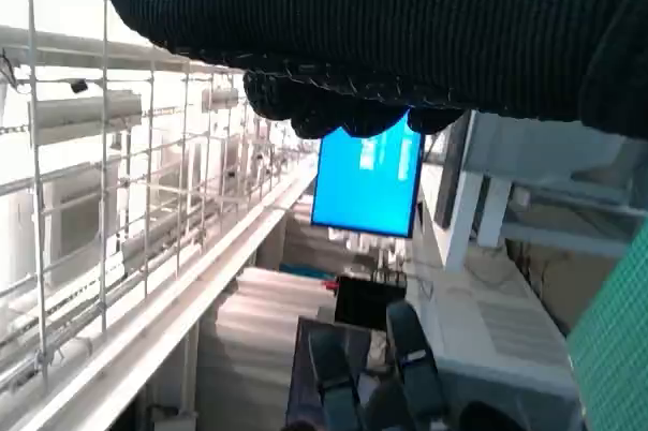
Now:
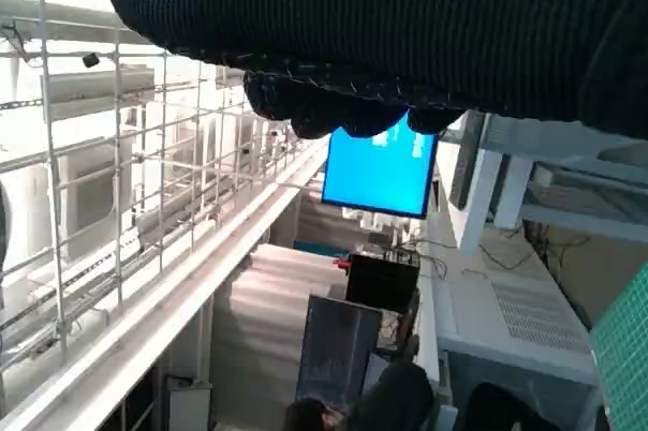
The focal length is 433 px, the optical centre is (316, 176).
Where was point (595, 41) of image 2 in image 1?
on the gripper
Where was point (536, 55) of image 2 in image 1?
on the gripper
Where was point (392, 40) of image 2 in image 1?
on the gripper
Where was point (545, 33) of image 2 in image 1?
on the gripper
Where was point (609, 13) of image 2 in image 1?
on the gripper
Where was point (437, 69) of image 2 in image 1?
on the gripper
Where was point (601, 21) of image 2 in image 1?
on the gripper
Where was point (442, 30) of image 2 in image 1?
on the gripper
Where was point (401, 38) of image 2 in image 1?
on the gripper
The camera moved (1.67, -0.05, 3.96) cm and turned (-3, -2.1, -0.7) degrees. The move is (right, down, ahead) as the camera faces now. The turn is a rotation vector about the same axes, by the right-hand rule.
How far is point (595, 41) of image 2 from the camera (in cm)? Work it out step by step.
Match in image 1: it moves with the camera, so can't triangulate
Depth ≈ 5.0 cm
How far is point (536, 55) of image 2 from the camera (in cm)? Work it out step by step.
Match in image 1: it moves with the camera, so can't triangulate
Depth ≈ 5.3 cm
